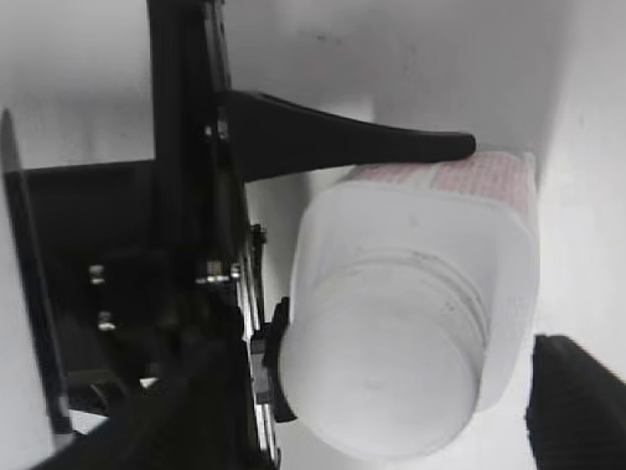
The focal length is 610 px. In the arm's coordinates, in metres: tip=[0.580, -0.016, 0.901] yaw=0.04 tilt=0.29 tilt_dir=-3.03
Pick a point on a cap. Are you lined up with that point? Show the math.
Cap: pixel (378, 370)
Spot straight below the gripper: (382, 382)
Gap right in the picture ≈ 0.001 m
Gap up in the picture ≈ 0.009 m
Picture right, in the arm's axes = (cos(yaw), sin(yaw)) = (cos(0.04), sin(0.04)) = (0.999, 0.040)
Picture up, in the arm's axes = (-sin(yaw), cos(yaw)) = (-0.040, 0.999)
Move = gap right · picture right + gap up · picture up = 0.001 · (0.999, 0.040) + 0.009 · (-0.040, 0.999) = (0.001, 0.009) m
New position = tip + move = (0.580, -0.016) + (0.001, 0.009) = (0.581, -0.007) m
Distance to move = √(0.001² + 0.009²) = 0.009 m
Lined up (within 0.02 m)? 0.009 < 0.02, so yes
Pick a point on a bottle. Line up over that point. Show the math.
Bottle: pixel (486, 227)
Spot straight below the gripper: (382, 382)
Gap right in the picture ≈ 0.016 m
Gap up in the picture ≈ 0.025 m
Picture right, in the arm's axes = (cos(yaw), sin(yaw)) = (cos(0.04), sin(0.04)) = (0.999, 0.040)
Picture up, in the arm's axes = (-sin(yaw), cos(yaw)) = (-0.040, 0.999)
Move = gap right · picture right + gap up · picture up = 0.016 · (0.999, 0.040) + 0.025 · (-0.040, 0.999) = (0.015, 0.026) m
New position = tip + move = (0.580, -0.016) + (0.015, 0.026) = (0.595, 0.010) m
Distance to move = √(0.015² + 0.026²) = 0.030 m
Lined up before moving (within 0.02 m)? 0.030 ≥ 0.02, so no
